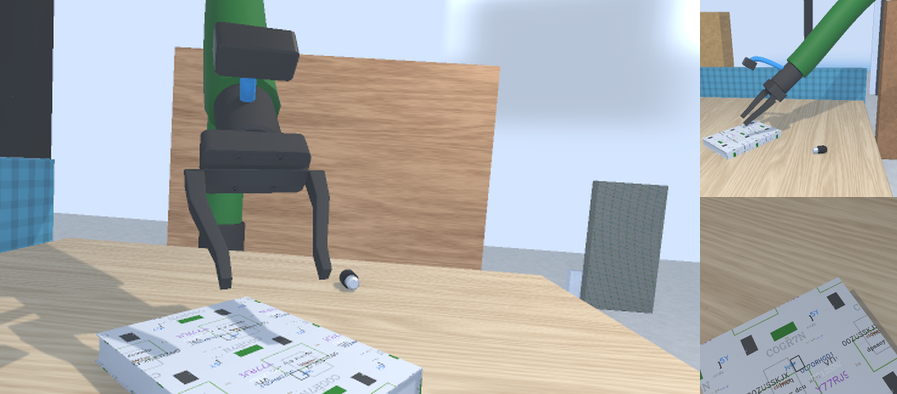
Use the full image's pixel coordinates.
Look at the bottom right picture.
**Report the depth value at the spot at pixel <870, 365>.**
That's 19.1 cm.

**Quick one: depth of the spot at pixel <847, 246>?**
Looks like 27.6 cm.

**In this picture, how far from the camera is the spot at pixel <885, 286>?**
Roughly 24.6 cm from the viewpoint.

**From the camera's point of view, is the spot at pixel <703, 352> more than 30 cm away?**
No.

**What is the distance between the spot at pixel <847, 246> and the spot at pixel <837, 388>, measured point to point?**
It comes to 14.2 cm.

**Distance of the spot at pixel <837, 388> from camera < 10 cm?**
No.

